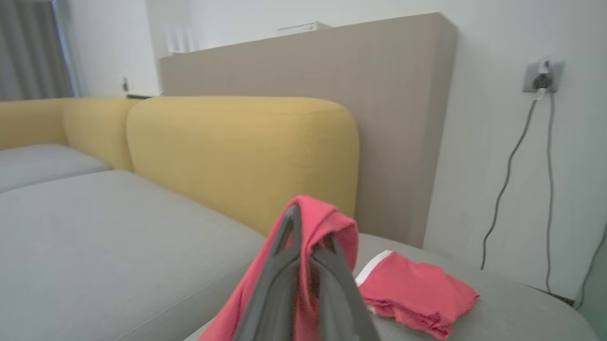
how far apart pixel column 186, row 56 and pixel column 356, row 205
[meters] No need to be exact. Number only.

1.16

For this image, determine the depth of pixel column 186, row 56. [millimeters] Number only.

1413

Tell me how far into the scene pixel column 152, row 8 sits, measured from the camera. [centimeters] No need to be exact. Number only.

153

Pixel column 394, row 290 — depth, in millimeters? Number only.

391

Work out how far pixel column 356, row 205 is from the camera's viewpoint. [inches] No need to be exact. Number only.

38

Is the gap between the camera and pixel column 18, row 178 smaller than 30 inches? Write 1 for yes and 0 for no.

0

